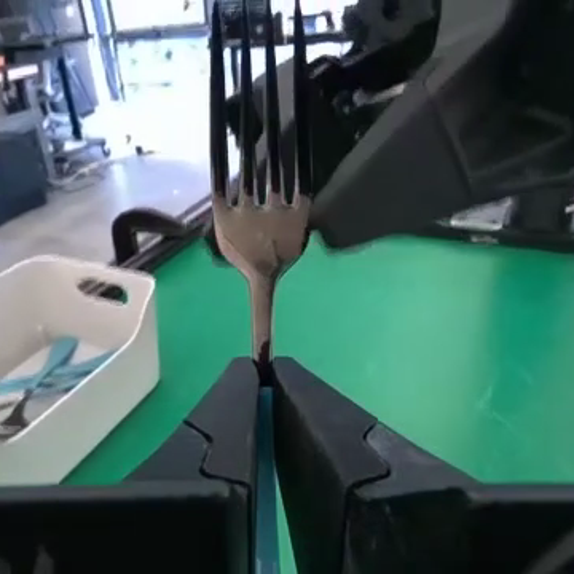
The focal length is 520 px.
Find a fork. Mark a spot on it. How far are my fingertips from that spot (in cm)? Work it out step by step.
Where the fingertips would meet: at (265, 382), depth ≈ 11.0 cm
Fork: at (260, 220), depth ≈ 10.3 cm
Forward = object depth - fingertip depth = 10.3 - 11.0 = -0.7 cm
Right of the fingertips ≈ -0.1 cm
Down from the fingertips ≈ -3.3 cm
Straight-line distance = √(forward² + right² + down²) = √((-0.7)² + (-0.1)² + (-3.3)²) = 3.4 cm
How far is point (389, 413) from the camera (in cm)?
34.5
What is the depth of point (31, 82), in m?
3.731
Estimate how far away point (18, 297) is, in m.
0.428
